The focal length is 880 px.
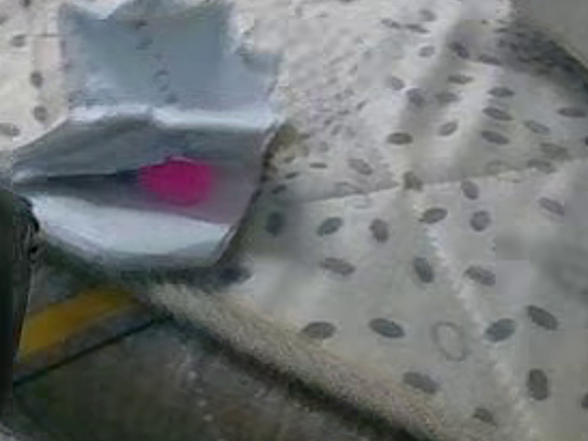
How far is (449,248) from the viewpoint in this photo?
249 millimetres

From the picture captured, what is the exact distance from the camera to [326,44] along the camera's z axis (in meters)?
0.315

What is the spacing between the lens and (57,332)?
0.241 m

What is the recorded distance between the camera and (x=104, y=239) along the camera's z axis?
0.230 meters

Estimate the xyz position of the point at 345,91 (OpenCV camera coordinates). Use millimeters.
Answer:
(17, -44, 296)

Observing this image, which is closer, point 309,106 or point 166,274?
point 166,274

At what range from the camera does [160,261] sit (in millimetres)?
229

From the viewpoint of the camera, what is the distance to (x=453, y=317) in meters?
0.234

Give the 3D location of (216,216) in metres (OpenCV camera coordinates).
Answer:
(-0.021, -0.001, 0.236)

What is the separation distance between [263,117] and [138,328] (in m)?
0.066

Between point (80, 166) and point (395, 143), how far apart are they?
10.1 centimetres

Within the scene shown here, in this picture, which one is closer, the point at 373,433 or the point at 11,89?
the point at 373,433

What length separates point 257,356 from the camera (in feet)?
0.735

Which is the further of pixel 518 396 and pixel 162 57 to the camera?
pixel 162 57

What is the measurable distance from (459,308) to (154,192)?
3.47 inches

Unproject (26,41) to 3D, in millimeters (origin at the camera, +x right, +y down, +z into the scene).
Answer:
(-96, -64, 307)

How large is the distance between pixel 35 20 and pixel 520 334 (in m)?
0.205

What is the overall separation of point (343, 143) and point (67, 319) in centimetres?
10.1

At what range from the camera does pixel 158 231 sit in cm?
23.2

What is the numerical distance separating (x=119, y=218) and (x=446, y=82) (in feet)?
0.428

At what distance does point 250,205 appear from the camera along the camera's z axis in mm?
254
